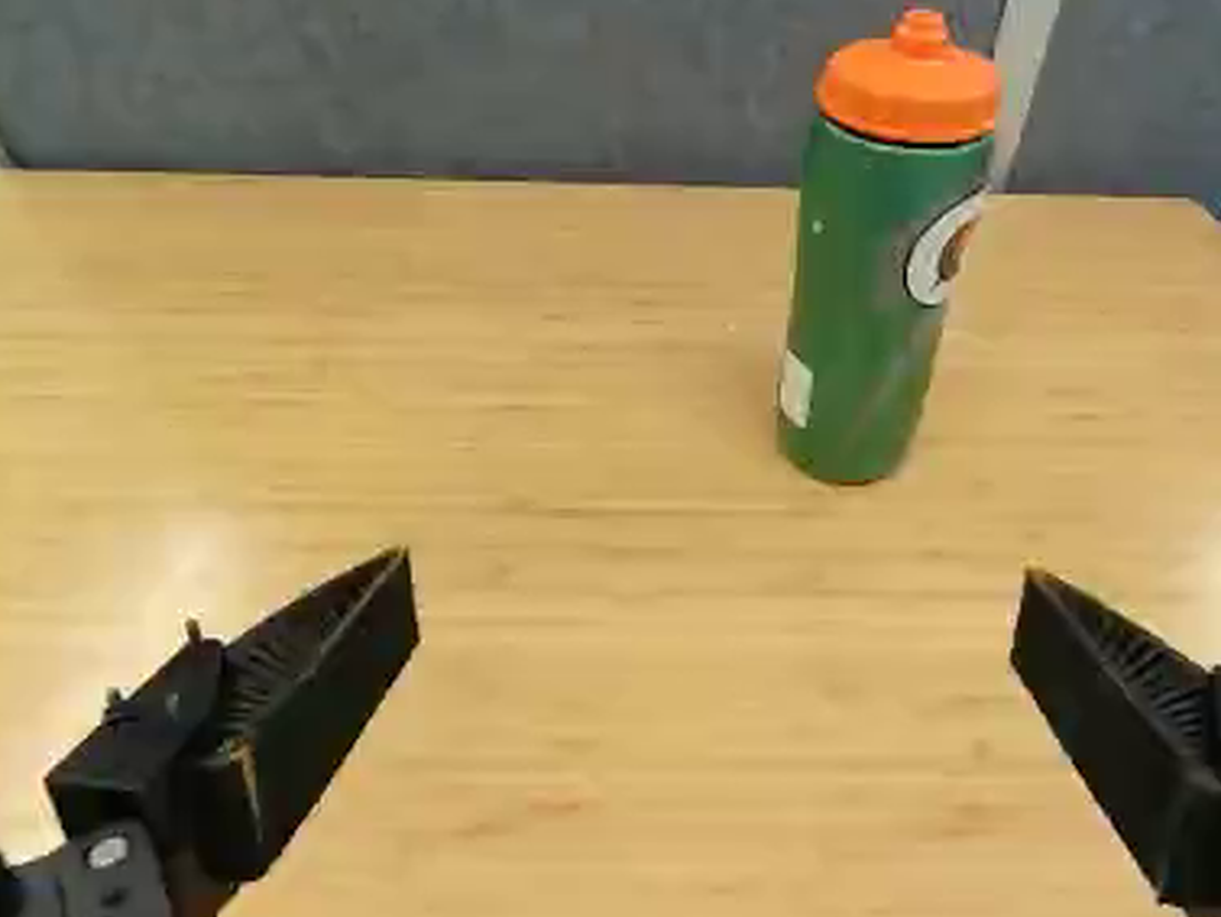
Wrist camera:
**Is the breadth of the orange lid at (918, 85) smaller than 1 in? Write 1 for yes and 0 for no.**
0

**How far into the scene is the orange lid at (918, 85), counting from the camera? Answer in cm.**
About 28.5 cm

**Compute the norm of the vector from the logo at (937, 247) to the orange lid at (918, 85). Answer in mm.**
About 64 mm

